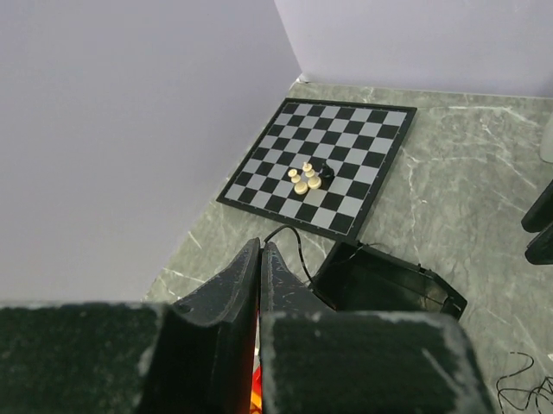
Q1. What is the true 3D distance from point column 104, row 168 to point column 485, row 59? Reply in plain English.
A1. ~705 mm

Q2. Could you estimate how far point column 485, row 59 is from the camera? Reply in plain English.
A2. 615 mm.

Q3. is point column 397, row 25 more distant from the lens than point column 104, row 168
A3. yes

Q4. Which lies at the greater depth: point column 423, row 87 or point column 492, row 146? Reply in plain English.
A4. Point column 423, row 87, it's more distant.

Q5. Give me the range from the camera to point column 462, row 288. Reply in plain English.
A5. About 469 mm from the camera.

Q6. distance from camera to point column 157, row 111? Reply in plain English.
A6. Roughly 611 mm.

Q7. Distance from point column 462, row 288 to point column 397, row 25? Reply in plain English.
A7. Just about 503 mm.

